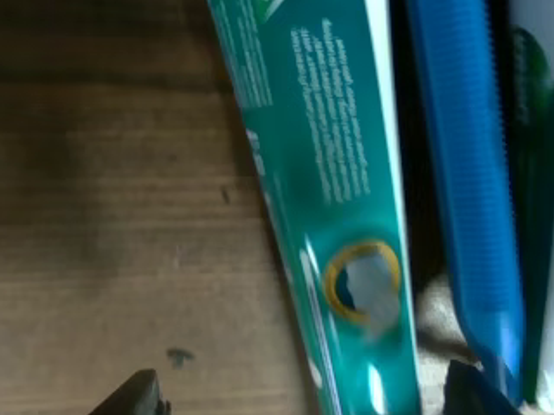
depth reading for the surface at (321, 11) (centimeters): 9.0
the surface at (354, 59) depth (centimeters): 9.2
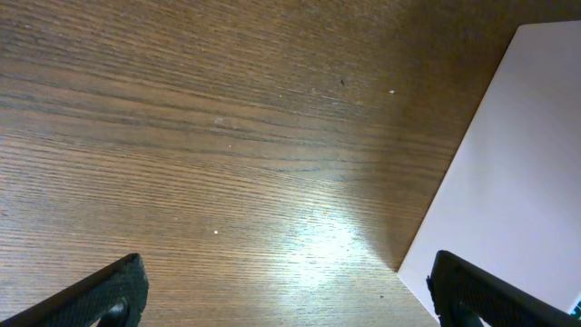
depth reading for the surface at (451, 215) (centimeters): 19.5
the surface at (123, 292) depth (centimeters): 8.2
